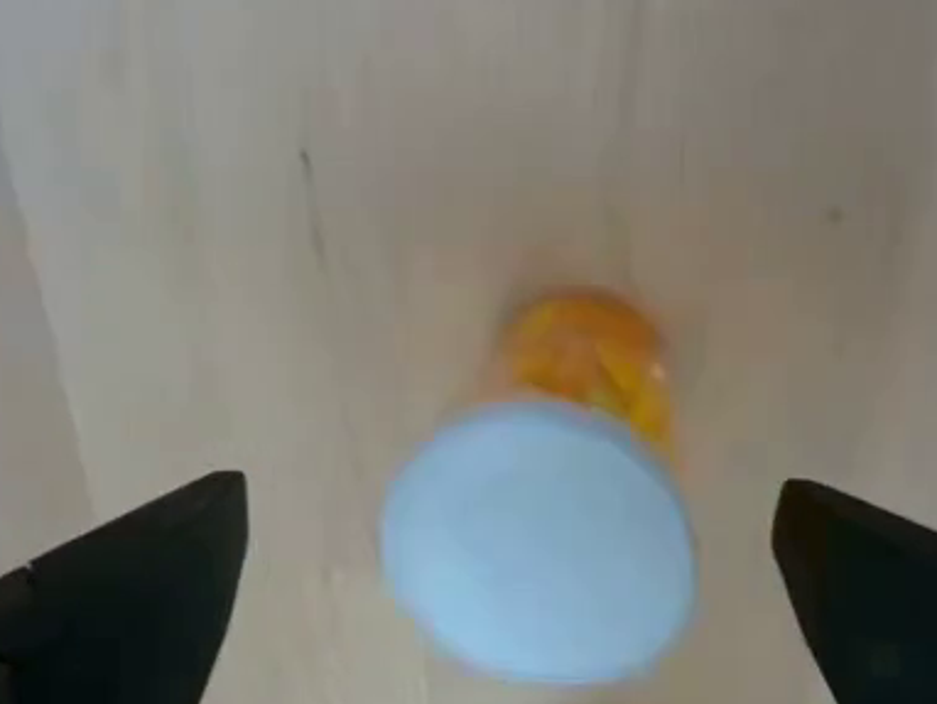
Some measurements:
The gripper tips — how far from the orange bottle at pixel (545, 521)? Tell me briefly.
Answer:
Straight-line range from the fingertips to the orange bottle at pixel (545, 521): 0.2 inches.
